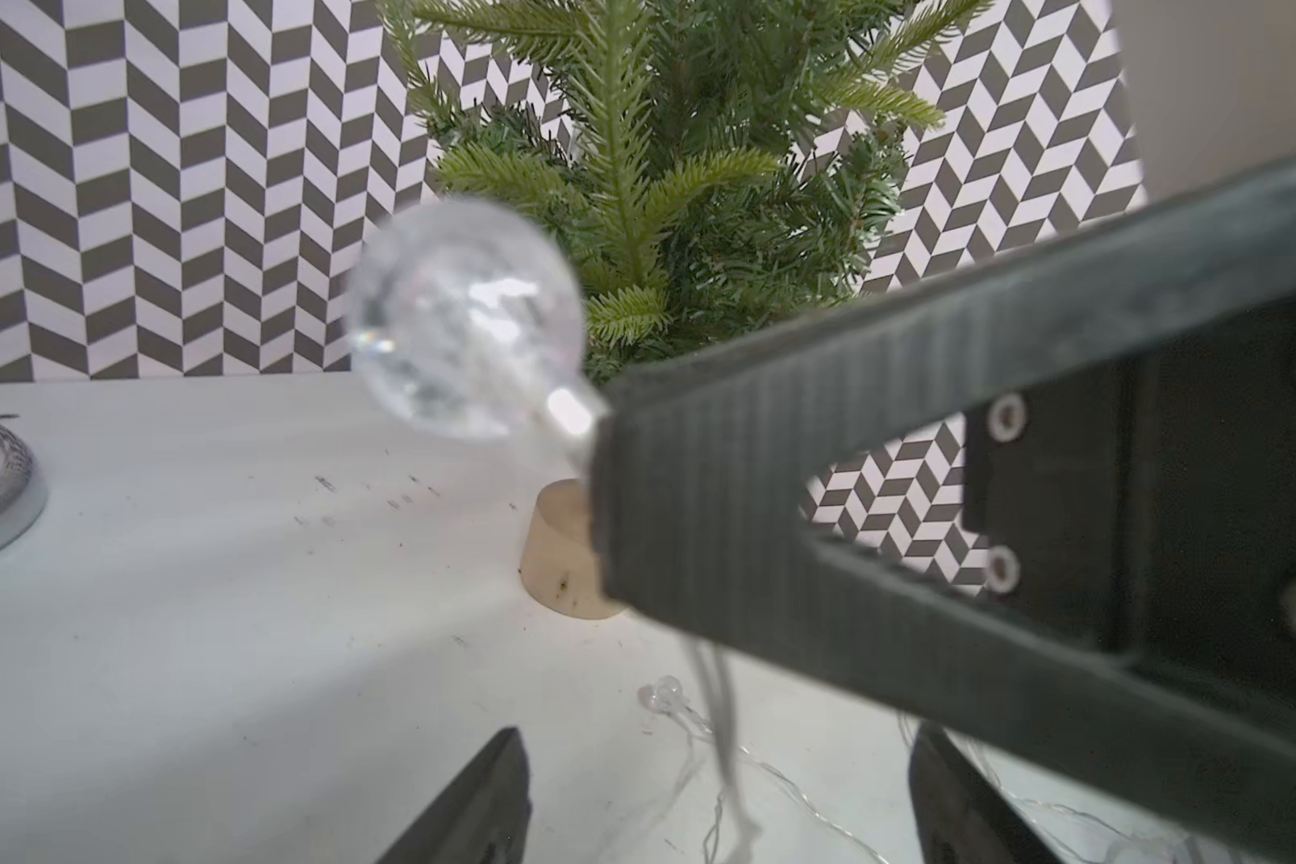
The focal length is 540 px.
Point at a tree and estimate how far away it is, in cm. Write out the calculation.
Position in the image: (702, 32)
Edges: (444, 188), (982, 8)
Apparent span = sqrt((982 - 444)^2 + (188 - 8)^2) = 567 px
Physical span: about 23.4 cm
Depth = focal length * physical span / apparent span = 540 * 23.4 / 567 = 22.3 cm
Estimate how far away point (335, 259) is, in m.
0.47
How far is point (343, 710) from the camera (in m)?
0.23
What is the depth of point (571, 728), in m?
0.26
